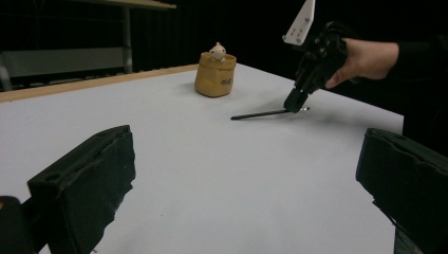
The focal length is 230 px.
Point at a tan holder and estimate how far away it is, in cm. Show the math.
Position in the image: (213, 82)
Edge pixels: (211, 97), (217, 60)
Size in pixels = √((217 - 211)² + (97 - 60)²) = 37 px
Physical size ≈ 7.3 cm
Depth = focal length × physical size / size in pixels = 230 × 7.3 / 37 = 45.4 cm
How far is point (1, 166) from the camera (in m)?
0.229
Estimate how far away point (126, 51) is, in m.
1.775
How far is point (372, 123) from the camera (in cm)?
47.7
